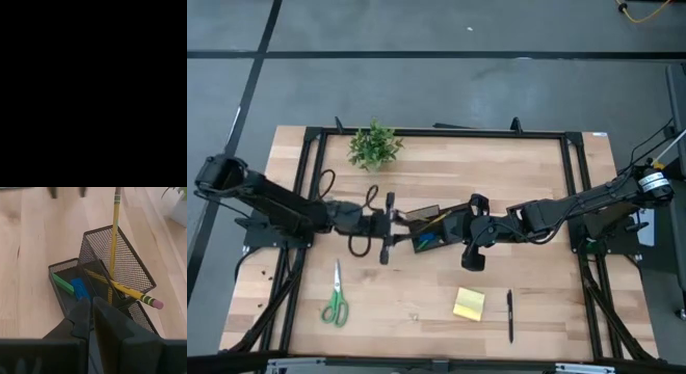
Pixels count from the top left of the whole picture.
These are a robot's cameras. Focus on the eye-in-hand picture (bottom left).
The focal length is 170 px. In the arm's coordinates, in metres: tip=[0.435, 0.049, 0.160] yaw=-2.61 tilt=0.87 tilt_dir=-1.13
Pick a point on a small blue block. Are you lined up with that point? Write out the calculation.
Small blue block: at (79, 288)
Spot straight below the gripper: (69, 345)
Offset right in the image ≈ 0.014 m
Offset up in the image ≈ 0.088 m
Image right, in the arm's axes = (cos(yaw), sin(yaw)) = (cos(-2.61), sin(-2.61)) = (-0.862, -0.507)
Image up, in the arm's axes = (-sin(yaw), cos(yaw)) = (0.507, -0.862)
Move = offset right * image right + offset up * image up = 0.014 * (-0.862, -0.507) + 0.088 * (0.507, -0.862) = (0.033, -0.083) m
New position = tip + move = (0.435, 0.049) + (0.033, -0.083) = (0.468, -0.034) m
Distance to move = sqrt(0.033^2 + (-0.083)^2) = 0.089 m
Lined up (within 0.02 m)? 0.089 >= 0.02, so no
